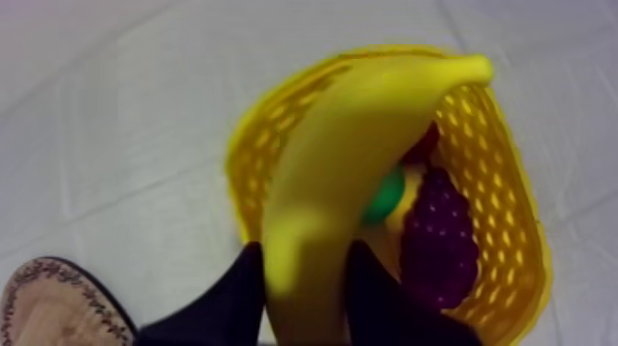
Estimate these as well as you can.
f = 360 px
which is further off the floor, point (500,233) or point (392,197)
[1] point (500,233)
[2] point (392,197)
1
